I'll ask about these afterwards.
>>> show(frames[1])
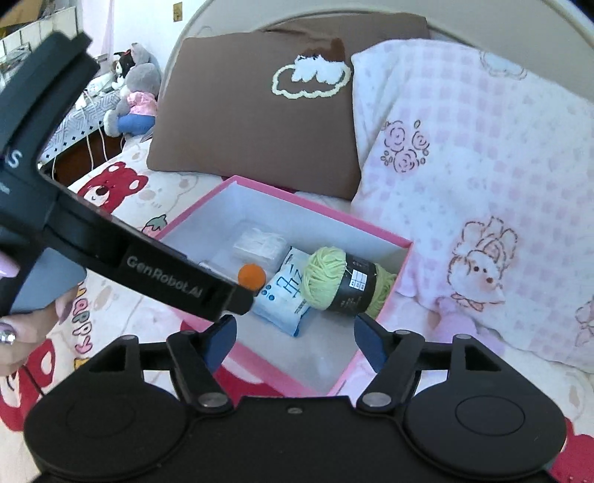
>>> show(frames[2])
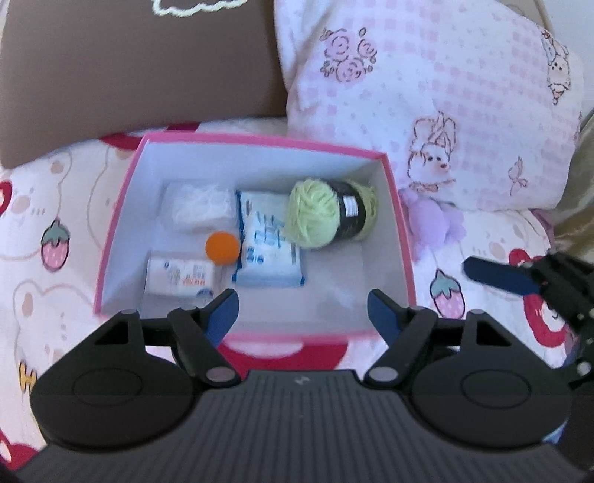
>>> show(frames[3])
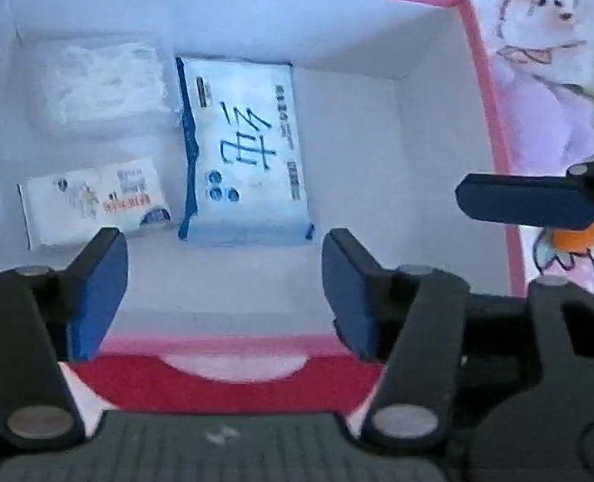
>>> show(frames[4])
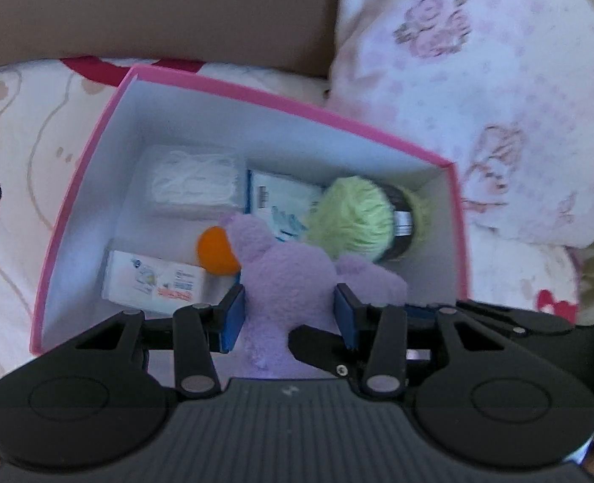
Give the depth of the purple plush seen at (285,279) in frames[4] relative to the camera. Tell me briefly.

About 0.147 metres from the camera.

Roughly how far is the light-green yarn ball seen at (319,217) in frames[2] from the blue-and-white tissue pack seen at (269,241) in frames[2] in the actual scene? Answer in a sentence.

The distance is about 0.075 metres.

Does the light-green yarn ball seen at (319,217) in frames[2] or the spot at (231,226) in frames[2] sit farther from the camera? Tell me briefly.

Probably the spot at (231,226) in frames[2].

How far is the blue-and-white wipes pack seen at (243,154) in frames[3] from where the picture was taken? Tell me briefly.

Roughly 0.380 metres.

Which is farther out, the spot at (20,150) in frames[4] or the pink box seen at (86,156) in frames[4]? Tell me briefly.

The spot at (20,150) in frames[4], I'd say.

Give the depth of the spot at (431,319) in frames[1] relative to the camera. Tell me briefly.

Roughly 0.346 metres from the viewpoint.

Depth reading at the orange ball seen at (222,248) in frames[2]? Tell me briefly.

Looks like 0.304 metres.

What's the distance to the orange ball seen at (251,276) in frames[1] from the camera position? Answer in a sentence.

The camera is 0.381 metres from the orange ball seen at (251,276) in frames[1].

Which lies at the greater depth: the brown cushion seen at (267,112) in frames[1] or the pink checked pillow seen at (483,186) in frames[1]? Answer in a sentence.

The more distant is the brown cushion.

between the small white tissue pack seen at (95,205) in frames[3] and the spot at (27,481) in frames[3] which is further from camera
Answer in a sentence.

That would be the small white tissue pack seen at (95,205) in frames[3].

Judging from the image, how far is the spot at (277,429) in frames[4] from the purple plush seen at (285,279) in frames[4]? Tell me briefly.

About 0.098 metres, straight-line.

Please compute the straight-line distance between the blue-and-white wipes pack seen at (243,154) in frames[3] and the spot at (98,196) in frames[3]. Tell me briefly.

0.093 metres

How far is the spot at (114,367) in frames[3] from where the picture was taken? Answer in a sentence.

It's 0.342 metres away.

